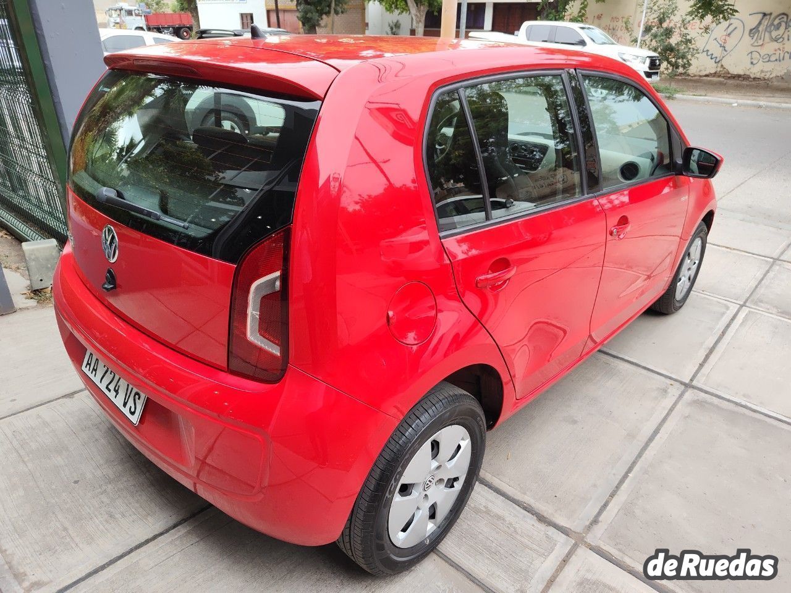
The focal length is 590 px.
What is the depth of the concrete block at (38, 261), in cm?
400.8
